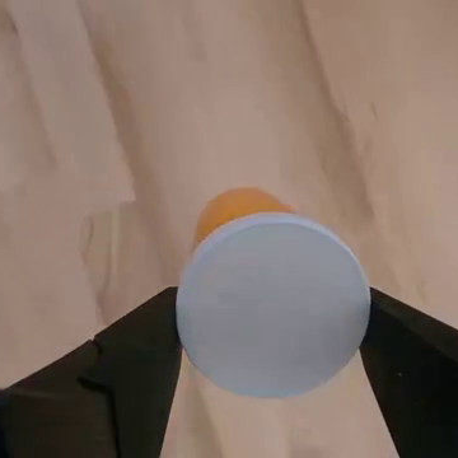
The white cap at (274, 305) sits 2.2 centimeters from the gripper's fingertips.
